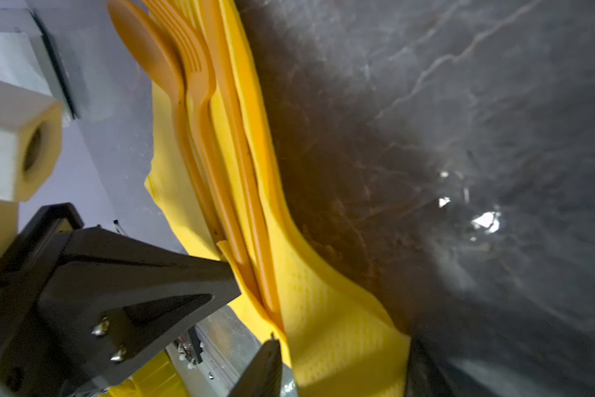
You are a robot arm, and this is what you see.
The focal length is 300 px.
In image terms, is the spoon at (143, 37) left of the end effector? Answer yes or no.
yes
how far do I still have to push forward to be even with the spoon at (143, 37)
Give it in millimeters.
85 mm
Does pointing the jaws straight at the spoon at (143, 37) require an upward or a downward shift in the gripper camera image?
up
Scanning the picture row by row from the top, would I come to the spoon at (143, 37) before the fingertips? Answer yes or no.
yes
